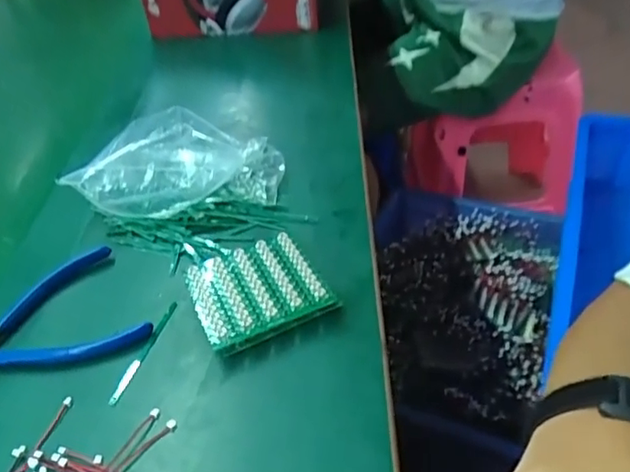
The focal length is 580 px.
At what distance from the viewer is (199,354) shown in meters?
0.388

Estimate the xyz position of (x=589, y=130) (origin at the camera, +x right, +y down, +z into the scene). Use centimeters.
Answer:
(45.9, -17.6, 96.7)

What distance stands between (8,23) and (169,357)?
3.915 feet

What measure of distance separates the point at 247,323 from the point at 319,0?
0.583 m

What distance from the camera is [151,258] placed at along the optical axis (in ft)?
1.552

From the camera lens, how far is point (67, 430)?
0.357 metres

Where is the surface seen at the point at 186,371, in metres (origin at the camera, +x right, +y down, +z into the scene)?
(-0.084, 0.089, 0.380)

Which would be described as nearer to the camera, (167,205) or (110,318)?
(110,318)

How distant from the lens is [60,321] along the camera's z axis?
1.437ft

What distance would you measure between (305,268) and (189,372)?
10.7 cm

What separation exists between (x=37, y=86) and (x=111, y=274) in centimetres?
99.2

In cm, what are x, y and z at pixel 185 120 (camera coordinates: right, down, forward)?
(-11.4, -10.2, 50.6)

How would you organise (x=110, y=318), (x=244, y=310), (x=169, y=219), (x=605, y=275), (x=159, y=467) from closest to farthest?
(x=159, y=467), (x=244, y=310), (x=110, y=318), (x=169, y=219), (x=605, y=275)

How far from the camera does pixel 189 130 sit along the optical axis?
521 mm

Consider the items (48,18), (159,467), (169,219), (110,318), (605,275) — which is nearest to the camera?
(159,467)

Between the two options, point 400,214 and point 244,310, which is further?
point 400,214

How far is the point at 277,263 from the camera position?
42.6 centimetres

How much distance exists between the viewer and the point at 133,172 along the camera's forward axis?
525mm

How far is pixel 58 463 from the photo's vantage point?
1.097 ft

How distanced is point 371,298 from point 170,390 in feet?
0.487

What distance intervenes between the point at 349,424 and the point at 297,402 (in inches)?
1.44

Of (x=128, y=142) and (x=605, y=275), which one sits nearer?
(x=128, y=142)

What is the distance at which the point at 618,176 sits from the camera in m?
0.995
